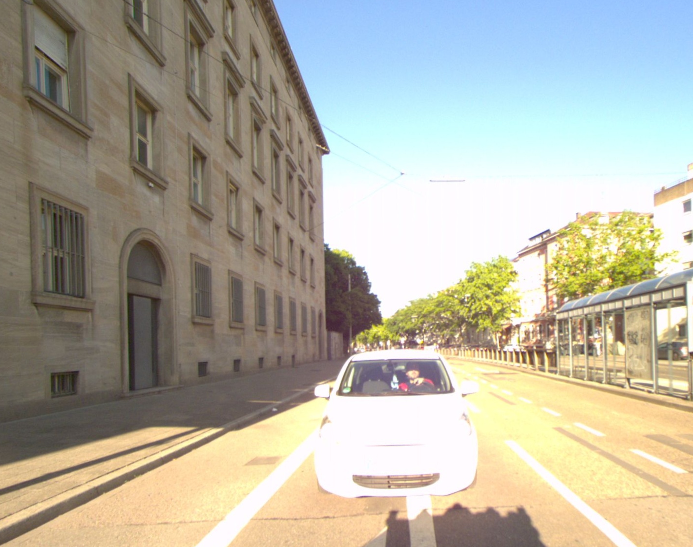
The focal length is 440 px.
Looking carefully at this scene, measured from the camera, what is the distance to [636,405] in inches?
376

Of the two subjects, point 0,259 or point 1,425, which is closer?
point 1,425

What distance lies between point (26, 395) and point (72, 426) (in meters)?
1.08

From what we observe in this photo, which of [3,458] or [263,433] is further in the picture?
[263,433]

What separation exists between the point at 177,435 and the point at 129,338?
5829 mm

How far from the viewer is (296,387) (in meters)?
16.8

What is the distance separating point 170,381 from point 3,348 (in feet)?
19.5

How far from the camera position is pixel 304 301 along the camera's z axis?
1324 inches

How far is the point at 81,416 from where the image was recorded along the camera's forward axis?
10213 mm

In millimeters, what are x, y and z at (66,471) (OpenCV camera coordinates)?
(-3657, 2633, 6019)

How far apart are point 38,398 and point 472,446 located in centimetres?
929

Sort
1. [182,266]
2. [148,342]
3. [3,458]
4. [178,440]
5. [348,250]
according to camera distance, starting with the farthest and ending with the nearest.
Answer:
[348,250] → [182,266] → [148,342] → [178,440] → [3,458]

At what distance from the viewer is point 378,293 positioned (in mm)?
62062

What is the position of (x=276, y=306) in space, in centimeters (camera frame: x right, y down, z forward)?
(-386, 203, 2636)

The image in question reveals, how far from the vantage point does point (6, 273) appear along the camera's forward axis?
30.7 feet

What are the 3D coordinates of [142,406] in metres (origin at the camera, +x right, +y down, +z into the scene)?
(-5.16, 3.46, 11.76)

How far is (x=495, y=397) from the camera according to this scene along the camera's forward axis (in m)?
12.4

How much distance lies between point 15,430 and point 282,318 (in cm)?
1855

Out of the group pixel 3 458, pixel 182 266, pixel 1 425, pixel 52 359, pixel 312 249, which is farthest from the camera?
pixel 312 249

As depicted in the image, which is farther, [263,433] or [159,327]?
[159,327]

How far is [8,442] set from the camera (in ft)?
25.4

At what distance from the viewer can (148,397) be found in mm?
12925

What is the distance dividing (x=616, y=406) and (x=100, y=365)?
12.6 meters
